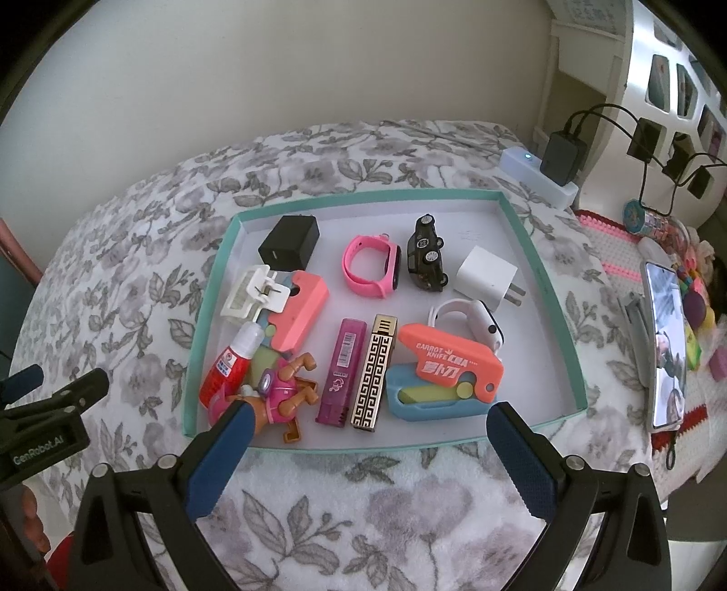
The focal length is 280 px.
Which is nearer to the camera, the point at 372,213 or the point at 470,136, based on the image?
the point at 372,213

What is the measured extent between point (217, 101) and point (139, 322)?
1.537 ft

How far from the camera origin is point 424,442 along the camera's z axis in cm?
17.4

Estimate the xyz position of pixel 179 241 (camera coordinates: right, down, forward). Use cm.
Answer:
(-25.6, -10.7, 30.4)

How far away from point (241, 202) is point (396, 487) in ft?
1.189

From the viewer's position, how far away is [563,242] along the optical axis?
0.252 m

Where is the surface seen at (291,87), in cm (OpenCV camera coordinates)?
(-14.8, -44.5, 37.9)

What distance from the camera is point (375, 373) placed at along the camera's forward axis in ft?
0.588

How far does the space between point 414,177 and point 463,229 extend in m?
0.107

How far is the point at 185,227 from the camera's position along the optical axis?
316mm

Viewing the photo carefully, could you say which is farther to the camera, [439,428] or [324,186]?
[324,186]

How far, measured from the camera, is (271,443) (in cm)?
18.0

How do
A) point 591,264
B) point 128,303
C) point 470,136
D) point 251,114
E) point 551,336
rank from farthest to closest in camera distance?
1. point 251,114
2. point 470,136
3. point 128,303
4. point 591,264
5. point 551,336

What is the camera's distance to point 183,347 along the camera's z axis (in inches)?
8.93

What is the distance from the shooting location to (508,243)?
0.251m

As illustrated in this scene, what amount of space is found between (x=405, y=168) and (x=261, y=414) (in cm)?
31.6

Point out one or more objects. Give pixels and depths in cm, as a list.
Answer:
- shallow teal-rimmed tray (535, 255): 21.1 cm
- purple lighter (341, 369): 19.1 cm
- dark toy car (425, 257): 20.7 cm
- red glue bottle (229, 365): 17.9 cm
- gold patterned lighter (374, 372): 18.0 cm
- black charger cube (290, 240): 23.4 cm

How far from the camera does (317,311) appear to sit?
0.716 ft
